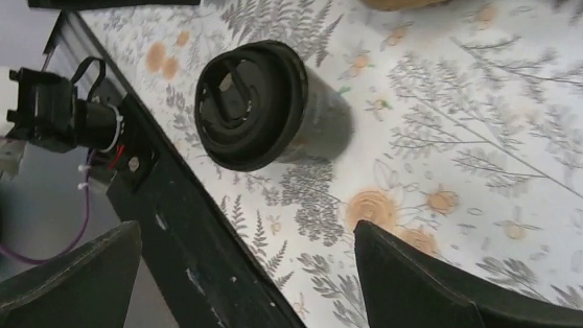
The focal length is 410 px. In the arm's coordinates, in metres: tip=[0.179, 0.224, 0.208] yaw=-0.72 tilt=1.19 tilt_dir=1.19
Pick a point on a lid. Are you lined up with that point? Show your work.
Lid: pixel (251, 90)
Where the gripper would land if lowered straight down: (424, 244)
Offset right in the picture ≈ -0.064 m
Offset up in the picture ≈ 0.098 m
Picture right, in the arm's axes = (cos(yaw), sin(yaw)) = (cos(-0.72), sin(-0.72)) = (0.752, -0.659)
Picture up, in the arm's axes = (-sin(yaw), cos(yaw)) = (0.659, 0.752)
Move = offset right × picture right + offset up × picture up = -0.064 × (0.752, -0.659) + 0.098 × (0.659, 0.752) = (0.016, 0.116) m
Goal = tip + move = (0.179, 0.224) + (0.016, 0.116) = (0.195, 0.340) m
Length of the move = √(0.016² + 0.116²) = 0.117 m
Lined up (within 0.02 m)? 0.117 ≥ 0.02, so no
